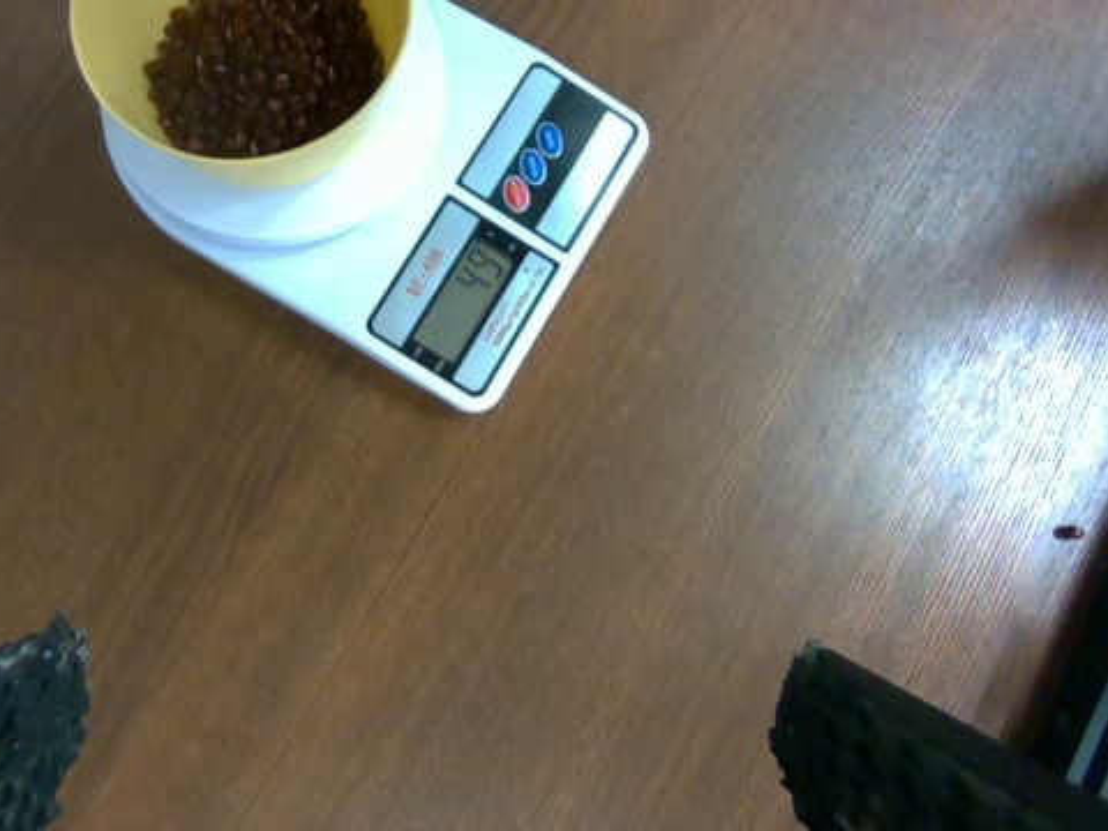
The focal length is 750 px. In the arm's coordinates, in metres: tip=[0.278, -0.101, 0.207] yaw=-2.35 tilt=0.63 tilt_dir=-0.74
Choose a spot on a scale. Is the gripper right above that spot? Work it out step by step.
Scale: pixel (499, 264)
Where the gripper would land: (453, 591)
Offset right in the picture ≈ 0.018 m
Offset up in the picture ≈ 0.136 m
Picture right, in the arm's axes = (cos(yaw), sin(yaw)) = (cos(-2.35), sin(-2.35)) = (-0.703, -0.711)
Picture up, in the arm's axes = (-sin(yaw), cos(yaw)) = (0.711, -0.703)
Move = offset right × picture right + offset up × picture up = 0.018 × (-0.703, -0.711) + 0.136 × (0.711, -0.703) = (0.084, -0.108) m
New position = tip + move = (0.278, -0.101) + (0.084, -0.108) = (0.362, -0.209) m
Distance to move = √(0.084² + (-0.108)²) = 0.137 m
Lined up (within 0.02 m)? 0.137 ≥ 0.02, so no
